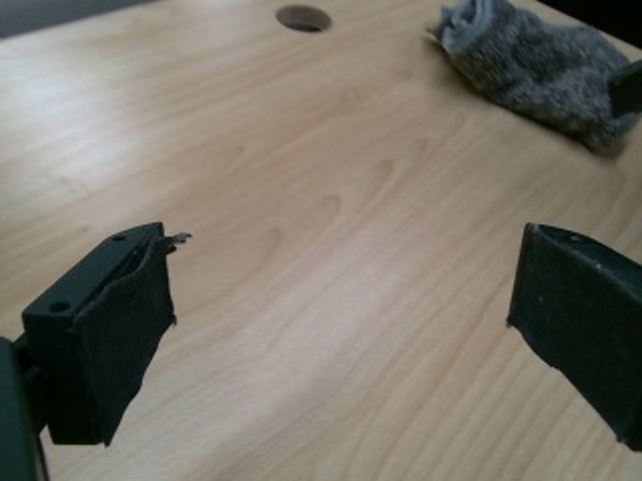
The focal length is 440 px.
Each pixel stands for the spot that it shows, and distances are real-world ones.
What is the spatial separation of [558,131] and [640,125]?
76 millimetres

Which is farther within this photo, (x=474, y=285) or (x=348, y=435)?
(x=474, y=285)

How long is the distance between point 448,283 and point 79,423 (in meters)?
0.186

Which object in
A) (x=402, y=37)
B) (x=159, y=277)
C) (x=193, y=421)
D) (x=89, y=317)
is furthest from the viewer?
(x=402, y=37)

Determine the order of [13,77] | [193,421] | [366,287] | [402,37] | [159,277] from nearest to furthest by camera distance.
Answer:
[159,277]
[193,421]
[366,287]
[13,77]
[402,37]

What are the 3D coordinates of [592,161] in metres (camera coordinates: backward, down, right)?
(-0.307, -0.054, 0.186)

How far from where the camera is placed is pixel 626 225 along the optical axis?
272mm

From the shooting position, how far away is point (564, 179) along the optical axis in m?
0.290

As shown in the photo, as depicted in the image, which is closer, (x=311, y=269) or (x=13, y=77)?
(x=311, y=269)

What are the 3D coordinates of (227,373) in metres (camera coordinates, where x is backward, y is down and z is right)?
(-0.177, 0.055, -0.039)

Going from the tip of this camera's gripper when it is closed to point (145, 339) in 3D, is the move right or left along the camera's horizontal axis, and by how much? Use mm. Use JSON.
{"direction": "left", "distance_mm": 39}

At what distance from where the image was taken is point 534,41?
12.50 inches

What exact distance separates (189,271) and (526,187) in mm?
211

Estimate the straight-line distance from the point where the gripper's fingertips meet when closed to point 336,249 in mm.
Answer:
114

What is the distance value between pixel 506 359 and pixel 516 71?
8.54 inches

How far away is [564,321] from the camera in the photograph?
8.6 cm

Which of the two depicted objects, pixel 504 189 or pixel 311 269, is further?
pixel 504 189

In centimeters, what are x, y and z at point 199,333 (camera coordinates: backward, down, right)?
(-18.6, 4.0, -5.3)

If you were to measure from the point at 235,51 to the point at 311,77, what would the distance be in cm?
6.3

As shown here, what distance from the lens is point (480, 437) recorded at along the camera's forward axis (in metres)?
0.178

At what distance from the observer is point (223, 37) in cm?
33.6

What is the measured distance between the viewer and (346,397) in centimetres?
17.9

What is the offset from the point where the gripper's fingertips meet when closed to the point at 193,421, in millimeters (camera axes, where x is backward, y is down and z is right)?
(-51, 67, -52)

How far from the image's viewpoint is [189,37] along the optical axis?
0.329m

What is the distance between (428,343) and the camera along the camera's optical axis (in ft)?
0.659

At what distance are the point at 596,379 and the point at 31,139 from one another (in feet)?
0.920

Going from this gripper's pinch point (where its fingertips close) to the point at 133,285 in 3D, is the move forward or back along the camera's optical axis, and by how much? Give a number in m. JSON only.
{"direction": "back", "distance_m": 0.031}
